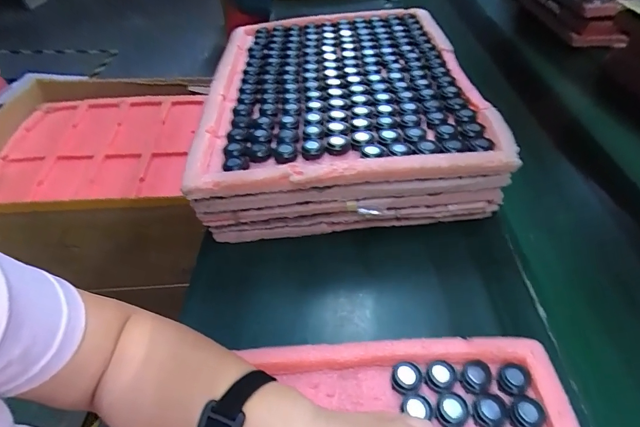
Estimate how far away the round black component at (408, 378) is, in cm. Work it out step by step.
Edges: (405, 361), (405, 394)
True size ~ 3.0 cm
Size in the image = 394 - 361 = 33 px
Focal length ~ 370 px
Depth = focal length * true size / size in the image = 370 * 3.0 / 33 = 33.6 cm
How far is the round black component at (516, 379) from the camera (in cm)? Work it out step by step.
Edges: (497, 379), (531, 379)
True size ~ 3.1 cm
Size in the image = 531 - 497 = 34 px
Depth = focal length * true size / size in the image = 370 * 3.1 / 34 = 33.7 cm
